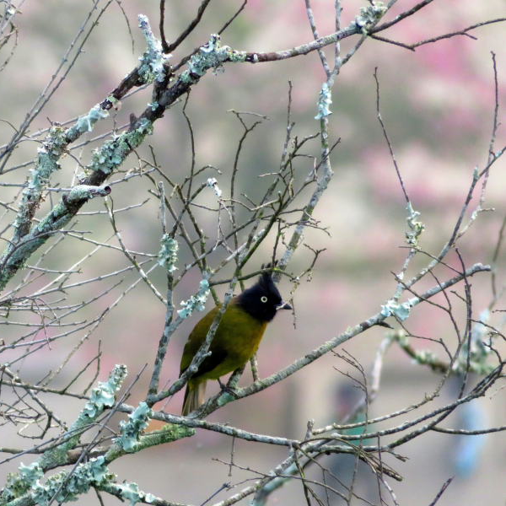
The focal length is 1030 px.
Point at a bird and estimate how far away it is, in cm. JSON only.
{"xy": [230, 336], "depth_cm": 98.4}
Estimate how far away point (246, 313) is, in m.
1.02
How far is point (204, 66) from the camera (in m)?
0.73
